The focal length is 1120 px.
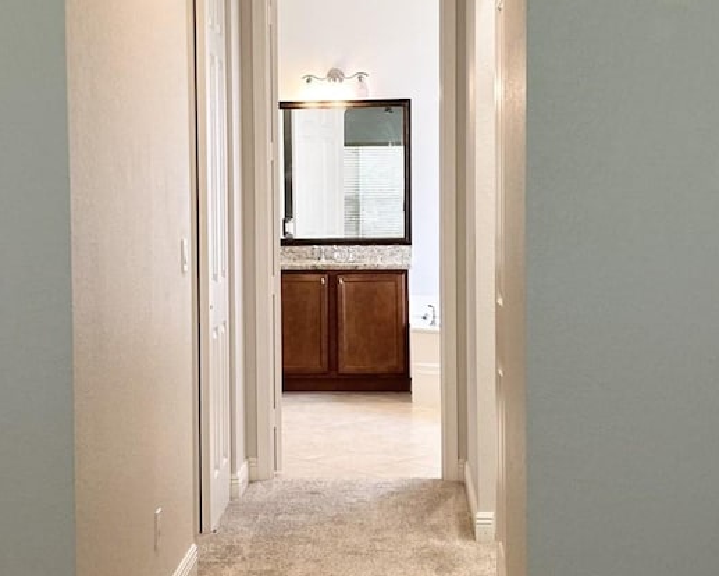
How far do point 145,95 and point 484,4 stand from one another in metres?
1.53

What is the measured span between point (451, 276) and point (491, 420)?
104 centimetres

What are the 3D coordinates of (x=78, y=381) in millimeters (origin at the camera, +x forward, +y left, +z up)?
(2383, 600, -201)

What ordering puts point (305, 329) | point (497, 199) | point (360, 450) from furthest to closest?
point (305, 329), point (360, 450), point (497, 199)

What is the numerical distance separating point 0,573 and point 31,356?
467mm

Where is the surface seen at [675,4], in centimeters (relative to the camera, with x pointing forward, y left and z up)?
(216, -60, 54)

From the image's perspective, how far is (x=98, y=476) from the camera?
2547 mm

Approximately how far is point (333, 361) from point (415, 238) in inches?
42.9

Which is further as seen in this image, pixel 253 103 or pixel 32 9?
pixel 253 103

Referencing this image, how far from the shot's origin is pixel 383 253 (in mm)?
7821

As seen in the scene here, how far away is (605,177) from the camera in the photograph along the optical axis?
2.17 m

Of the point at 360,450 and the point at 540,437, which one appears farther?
the point at 360,450

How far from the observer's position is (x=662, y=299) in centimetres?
219

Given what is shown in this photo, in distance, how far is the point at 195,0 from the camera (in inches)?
159

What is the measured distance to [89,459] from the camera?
2476 mm

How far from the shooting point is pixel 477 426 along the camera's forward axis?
426 cm

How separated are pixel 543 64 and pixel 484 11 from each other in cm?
198

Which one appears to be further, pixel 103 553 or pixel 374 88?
pixel 374 88

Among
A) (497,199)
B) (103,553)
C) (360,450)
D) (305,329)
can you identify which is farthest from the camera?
(305,329)

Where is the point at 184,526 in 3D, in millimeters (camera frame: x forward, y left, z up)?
(3584, 561, -764)

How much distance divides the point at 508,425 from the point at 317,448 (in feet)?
10.8

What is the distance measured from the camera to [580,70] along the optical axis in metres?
2.16

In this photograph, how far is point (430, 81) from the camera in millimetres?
7869
